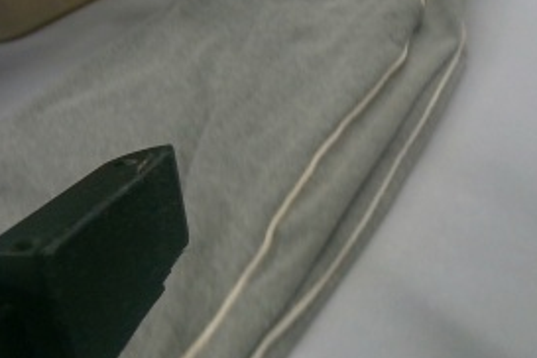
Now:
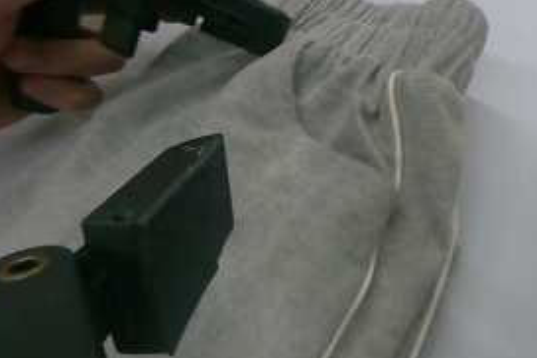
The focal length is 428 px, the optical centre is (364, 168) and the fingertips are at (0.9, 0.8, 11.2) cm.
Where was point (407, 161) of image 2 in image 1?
out of view
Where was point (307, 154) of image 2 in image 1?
out of view
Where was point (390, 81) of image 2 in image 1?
out of view
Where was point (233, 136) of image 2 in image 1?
out of view
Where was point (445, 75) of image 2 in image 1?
out of view
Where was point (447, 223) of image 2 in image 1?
[458, 25]
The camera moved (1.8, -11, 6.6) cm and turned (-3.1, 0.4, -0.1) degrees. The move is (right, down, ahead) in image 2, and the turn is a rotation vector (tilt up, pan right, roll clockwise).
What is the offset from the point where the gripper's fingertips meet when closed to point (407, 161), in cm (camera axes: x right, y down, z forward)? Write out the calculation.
Same point in image 1: out of view, so can't triangulate
Estimated depth ≈ 17.8 cm
Right of the camera = (x - centre x) × depth / focal length = (407 - 364) × 17.8 / 428 = 1.8 cm
Down from the camera = (y - centre y) × depth / focal length = (161 - 168) × 17.8 / 428 = -0.3 cm
Offset = (right, down, depth) - fingertips = (1.8, -0.3, 17.8) - (0.9, 0.8, 11.2) = (0.9, -1.1, 6.6) cm
Would the fingertips close on that exact spot? no
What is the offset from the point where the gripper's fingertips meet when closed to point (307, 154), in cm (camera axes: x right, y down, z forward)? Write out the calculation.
Same point in image 1: out of view, so can't triangulate
Estimated depth ≈ 18.5 cm
Right of the camera = (x - centre x) × depth / focal length = (307 - 364) × 18.5 / 428 = -2.5 cm
Down from the camera = (y - centre y) × depth / focal length = (154 - 168) × 18.5 / 428 = -0.6 cm
Offset = (right, down, depth) - fingertips = (-2.5, -0.6, 18.5) - (0.9, 0.8, 11.2) = (-3.4, -1.4, 7.3) cm
Would the fingertips close on that exact spot? no
